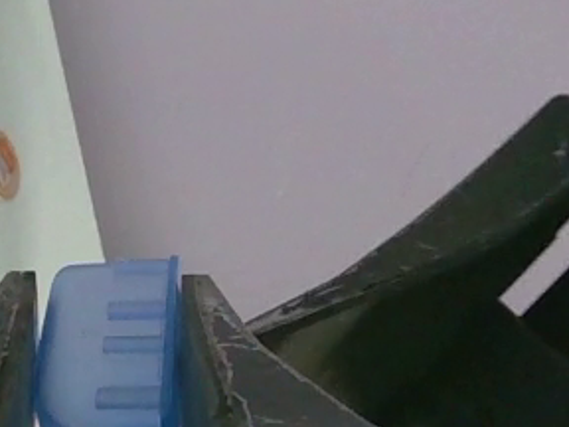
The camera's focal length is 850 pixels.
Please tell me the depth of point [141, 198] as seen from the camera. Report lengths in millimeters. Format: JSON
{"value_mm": 859}
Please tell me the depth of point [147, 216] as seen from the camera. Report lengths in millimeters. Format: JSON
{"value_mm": 862}
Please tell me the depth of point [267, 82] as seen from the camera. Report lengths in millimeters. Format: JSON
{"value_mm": 821}
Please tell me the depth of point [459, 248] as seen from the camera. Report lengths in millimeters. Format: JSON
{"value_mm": 208}
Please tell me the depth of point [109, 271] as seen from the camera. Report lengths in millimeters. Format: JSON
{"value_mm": 141}
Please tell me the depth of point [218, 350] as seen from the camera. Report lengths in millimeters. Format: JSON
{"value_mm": 106}
